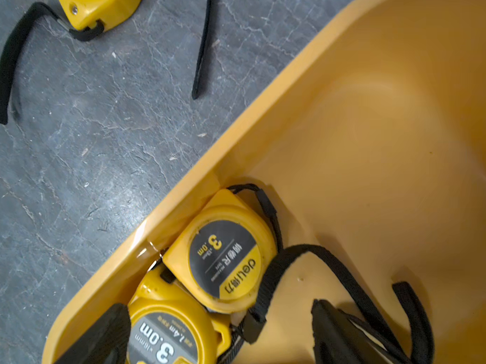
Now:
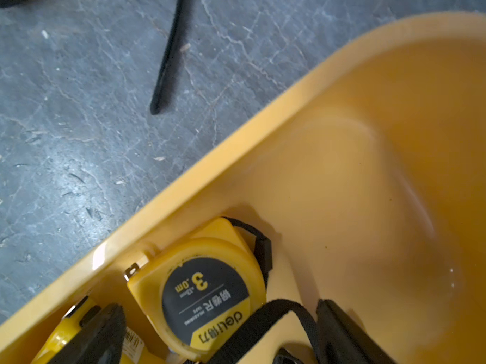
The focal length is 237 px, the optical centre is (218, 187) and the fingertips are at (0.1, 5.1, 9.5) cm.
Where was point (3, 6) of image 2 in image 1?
[87, 39]
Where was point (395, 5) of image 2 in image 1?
out of view
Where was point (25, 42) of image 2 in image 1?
[101, 63]
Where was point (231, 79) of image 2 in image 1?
[254, 60]
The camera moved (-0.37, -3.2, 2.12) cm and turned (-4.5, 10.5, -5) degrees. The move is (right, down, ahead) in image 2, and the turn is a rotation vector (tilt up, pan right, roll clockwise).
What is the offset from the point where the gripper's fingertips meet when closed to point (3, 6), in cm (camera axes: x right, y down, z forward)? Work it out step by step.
Same point in image 1: (87, 39)
Lens distortion: small, but non-square pixels can throw off triangulation
Depth ≈ 11.0 cm
Right of the camera ≈ -10.0 cm
Down from the camera ≈ -7.9 cm
From the fingertips = (right, down, depth) - fingertips = (-10.0, -7.9, 11.0) - (0.1, 5.1, 9.5) = (-10.1, -13.0, 1.5) cm
Would closing now pinch that exact spot? no
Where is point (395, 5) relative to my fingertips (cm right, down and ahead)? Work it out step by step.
Same point in image 1: out of view, so can't triangulate
Depth ≈ 11.9 cm
Right of the camera ≈ 8.9 cm
Down from the camera ≈ -8.6 cm
From the fingertips = (right, down, depth) - fingertips = (8.9, -8.6, 11.9) - (0.1, 5.1, 9.5) = (8.8, -13.7, 2.4) cm
Would closing now pinch that exact spot? no
